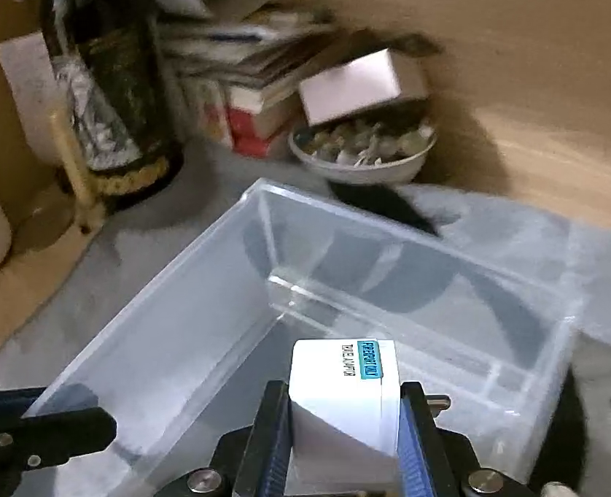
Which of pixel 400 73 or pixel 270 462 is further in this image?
pixel 400 73

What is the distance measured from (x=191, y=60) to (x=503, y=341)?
26.3 cm

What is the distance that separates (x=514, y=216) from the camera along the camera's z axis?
0.961ft

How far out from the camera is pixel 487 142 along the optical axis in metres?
0.336

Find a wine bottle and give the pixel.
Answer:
(104,45)

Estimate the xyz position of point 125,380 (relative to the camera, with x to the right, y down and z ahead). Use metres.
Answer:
(-0.079, 0.056, 0.179)

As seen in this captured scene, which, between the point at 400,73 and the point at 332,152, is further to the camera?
the point at 332,152

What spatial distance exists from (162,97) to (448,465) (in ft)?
0.963

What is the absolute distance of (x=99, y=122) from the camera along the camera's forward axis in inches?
10.50

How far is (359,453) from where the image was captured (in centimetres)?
11.3

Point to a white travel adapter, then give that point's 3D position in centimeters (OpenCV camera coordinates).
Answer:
(345, 388), at (1.0, 3.6, 11.2)

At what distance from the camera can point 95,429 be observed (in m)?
0.146

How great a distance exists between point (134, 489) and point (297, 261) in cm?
14.7

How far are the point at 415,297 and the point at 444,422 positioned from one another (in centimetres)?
6.3

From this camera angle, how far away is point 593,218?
12.33 inches

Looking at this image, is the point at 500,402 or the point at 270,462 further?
the point at 500,402

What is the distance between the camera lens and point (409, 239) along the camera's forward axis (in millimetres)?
187

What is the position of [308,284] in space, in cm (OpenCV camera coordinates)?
(0.2, 2.0, 24.8)

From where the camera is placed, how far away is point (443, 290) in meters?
0.194

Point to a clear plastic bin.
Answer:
(177, 301)
